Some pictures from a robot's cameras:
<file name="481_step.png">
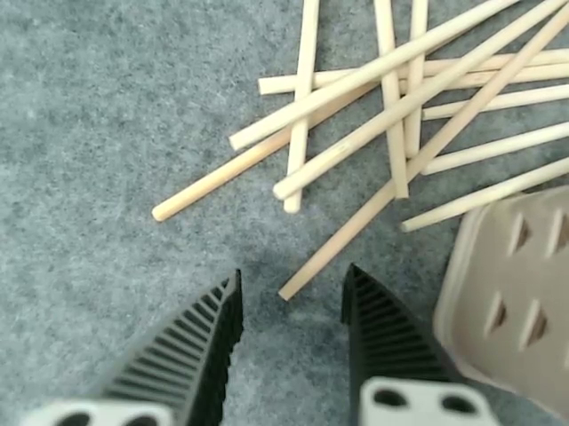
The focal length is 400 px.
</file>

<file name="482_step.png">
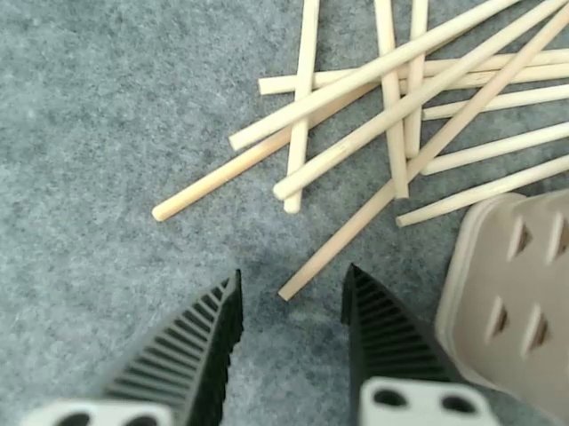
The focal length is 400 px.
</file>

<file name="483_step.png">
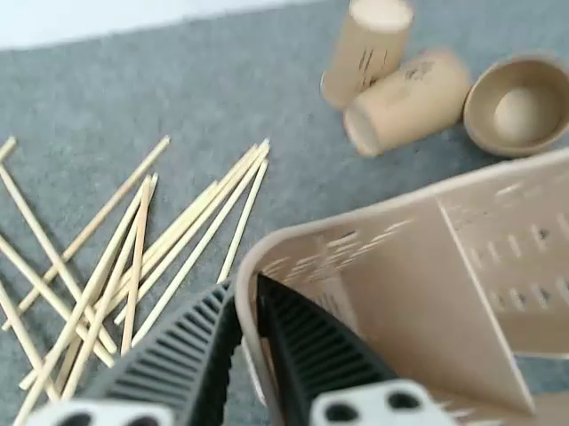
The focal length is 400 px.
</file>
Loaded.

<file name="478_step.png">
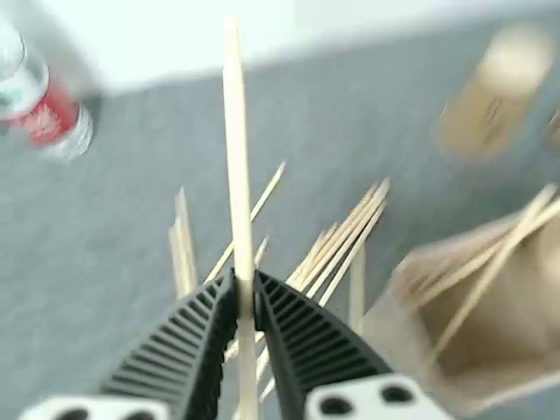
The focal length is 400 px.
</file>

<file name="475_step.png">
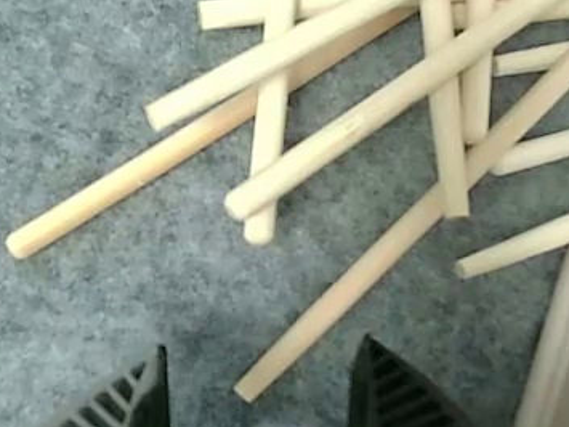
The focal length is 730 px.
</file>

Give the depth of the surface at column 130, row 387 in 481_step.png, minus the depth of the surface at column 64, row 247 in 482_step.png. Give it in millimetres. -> -39 mm.
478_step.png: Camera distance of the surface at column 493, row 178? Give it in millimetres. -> Roughly 418 mm.
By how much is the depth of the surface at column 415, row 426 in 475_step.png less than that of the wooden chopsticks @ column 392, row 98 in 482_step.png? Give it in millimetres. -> 20 mm.
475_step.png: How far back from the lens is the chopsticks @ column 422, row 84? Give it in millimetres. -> Roughly 113 mm.
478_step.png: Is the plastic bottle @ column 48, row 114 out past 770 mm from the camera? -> No.
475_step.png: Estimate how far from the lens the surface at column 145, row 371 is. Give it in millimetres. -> Roughly 104 mm.
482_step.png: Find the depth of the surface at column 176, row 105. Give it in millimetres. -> Roughly 122 mm.
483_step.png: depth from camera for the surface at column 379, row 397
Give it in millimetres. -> Roughly 74 mm.
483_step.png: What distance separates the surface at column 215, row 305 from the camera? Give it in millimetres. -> Roughly 112 mm.
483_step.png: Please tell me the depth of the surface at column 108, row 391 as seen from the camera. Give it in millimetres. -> Roughly 80 mm.
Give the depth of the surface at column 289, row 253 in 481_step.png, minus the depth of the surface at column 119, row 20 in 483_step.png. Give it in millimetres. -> -328 mm.
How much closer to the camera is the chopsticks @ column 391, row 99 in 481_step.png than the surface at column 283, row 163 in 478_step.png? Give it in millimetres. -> 332 mm.
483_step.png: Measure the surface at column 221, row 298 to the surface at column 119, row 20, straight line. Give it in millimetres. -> Roughly 437 mm.
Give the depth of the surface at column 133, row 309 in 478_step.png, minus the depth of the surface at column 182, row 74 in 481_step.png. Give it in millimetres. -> 282 mm.
